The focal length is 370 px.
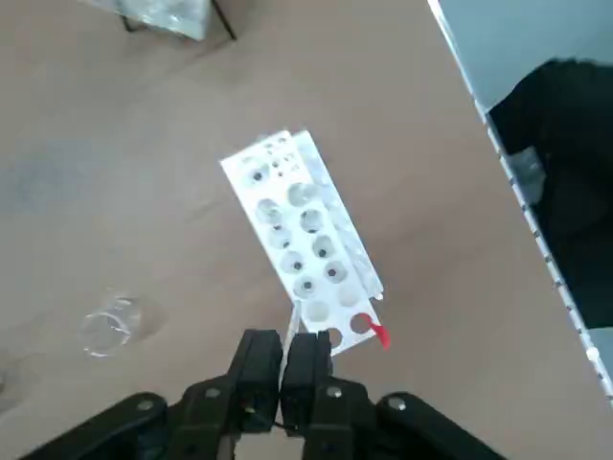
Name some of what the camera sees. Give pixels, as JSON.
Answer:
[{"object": "glass rod", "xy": [292, 327]}]

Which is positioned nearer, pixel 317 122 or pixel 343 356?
pixel 317 122

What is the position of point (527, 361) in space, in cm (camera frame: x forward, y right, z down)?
(51.0, 30.2, 17.7)

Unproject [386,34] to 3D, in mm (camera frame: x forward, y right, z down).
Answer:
(431, 90, -233)

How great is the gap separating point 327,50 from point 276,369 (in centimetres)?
40.0

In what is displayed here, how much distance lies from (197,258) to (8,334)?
240 mm

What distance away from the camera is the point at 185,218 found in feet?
1.434

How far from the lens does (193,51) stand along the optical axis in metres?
0.413

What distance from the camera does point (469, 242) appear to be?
1.564ft

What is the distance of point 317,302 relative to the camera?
366mm

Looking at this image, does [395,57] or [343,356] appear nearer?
[395,57]

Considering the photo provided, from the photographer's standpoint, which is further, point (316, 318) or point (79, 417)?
point (79, 417)

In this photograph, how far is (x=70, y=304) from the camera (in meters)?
0.437

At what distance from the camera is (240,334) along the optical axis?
46.3 centimetres

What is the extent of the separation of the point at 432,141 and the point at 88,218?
16.50 inches

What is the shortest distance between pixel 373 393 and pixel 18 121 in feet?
1.752

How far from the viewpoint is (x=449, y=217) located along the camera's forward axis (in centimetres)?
46.9

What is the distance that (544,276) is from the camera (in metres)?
0.494
